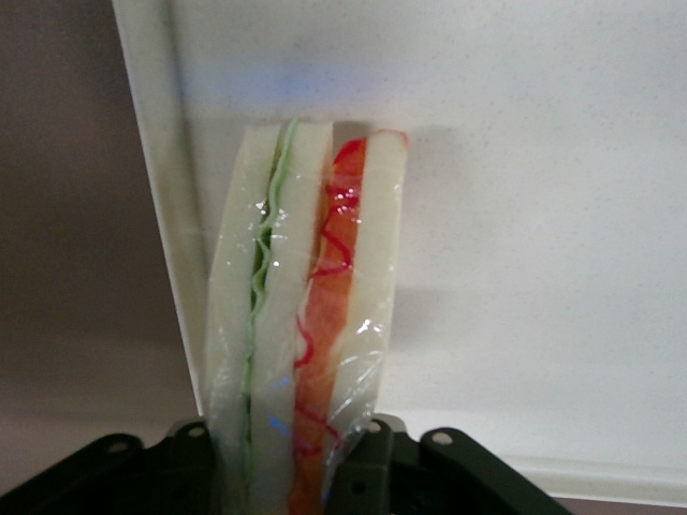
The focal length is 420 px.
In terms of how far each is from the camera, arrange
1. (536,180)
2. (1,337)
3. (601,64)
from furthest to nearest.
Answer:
(1,337), (536,180), (601,64)

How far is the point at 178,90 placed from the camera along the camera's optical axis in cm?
13.2

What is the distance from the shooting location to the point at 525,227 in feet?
0.51

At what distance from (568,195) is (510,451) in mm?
157

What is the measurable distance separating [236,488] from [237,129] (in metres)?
0.11

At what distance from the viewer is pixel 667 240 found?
0.15 m

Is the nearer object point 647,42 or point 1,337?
point 647,42

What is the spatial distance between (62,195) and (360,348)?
0.443 ft

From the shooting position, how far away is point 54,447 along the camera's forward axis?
0.854 feet

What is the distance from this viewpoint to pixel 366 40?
0.402 ft

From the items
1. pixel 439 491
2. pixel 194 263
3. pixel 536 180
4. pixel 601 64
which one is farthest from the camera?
pixel 194 263

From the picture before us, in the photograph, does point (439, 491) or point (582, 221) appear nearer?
point (439, 491)

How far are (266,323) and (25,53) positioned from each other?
12.0cm

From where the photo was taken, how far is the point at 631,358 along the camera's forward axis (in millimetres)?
189

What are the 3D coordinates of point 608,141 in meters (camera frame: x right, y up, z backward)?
(0.086, 0.040, -0.136)

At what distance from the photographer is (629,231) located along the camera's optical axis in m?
0.15

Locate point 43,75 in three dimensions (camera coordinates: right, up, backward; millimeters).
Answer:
(-100, 62, -137)

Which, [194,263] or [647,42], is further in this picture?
[194,263]

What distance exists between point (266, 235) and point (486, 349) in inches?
4.90

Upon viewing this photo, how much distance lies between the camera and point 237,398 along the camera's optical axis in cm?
10.6

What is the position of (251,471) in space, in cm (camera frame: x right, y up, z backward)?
(-2.4, -5.3, -10.5)

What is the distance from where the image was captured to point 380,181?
0.12m

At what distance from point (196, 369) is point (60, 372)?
0.08 metres
